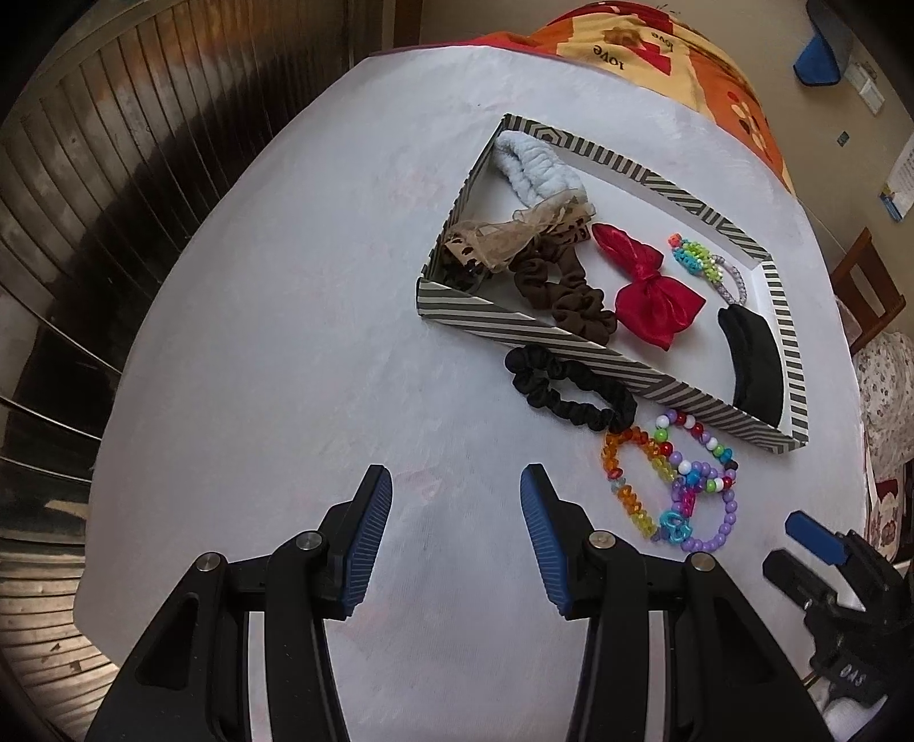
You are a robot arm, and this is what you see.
**Any idea how wide the black scrunchie near (528,362) is, in mm? Format: JSON**
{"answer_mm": 33}

